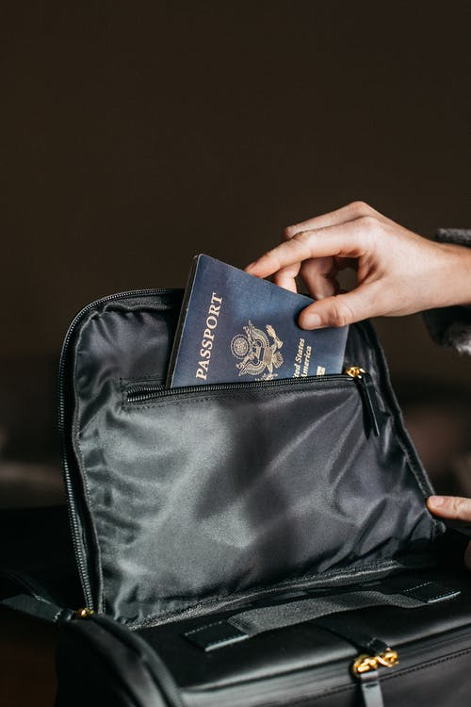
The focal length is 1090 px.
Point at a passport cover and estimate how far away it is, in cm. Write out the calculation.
Position in the image: (246, 332)
Endpoints: (180, 319), (344, 351)
Span in the image = √((344 − 180)² + (351 − 319)²) = 167 px
True span ≈ 11.8 cm
Depth = focal length × true span ÷ span in the image = 1090 × 11.8 ÷ 167 = 77.0 cm
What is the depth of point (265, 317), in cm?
78.2
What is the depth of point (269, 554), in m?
0.758
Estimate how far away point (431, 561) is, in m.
0.830
